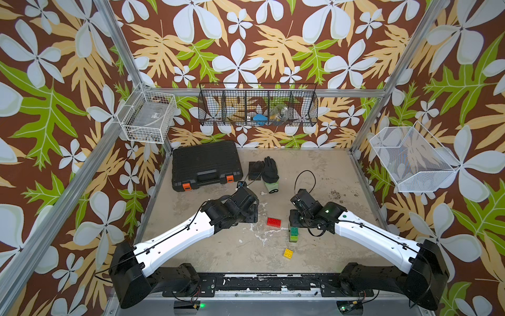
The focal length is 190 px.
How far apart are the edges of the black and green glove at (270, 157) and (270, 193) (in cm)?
23.5
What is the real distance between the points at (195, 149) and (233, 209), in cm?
75.0
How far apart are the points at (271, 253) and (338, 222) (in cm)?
40.7
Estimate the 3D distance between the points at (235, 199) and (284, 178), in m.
0.561
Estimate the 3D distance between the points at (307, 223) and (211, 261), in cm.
44.7
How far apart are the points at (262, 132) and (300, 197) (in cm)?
63.6
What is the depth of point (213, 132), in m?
1.169
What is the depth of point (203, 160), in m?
1.065
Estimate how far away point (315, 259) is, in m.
0.824
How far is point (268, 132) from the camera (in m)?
1.167
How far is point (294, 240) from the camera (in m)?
0.864
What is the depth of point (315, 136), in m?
1.192
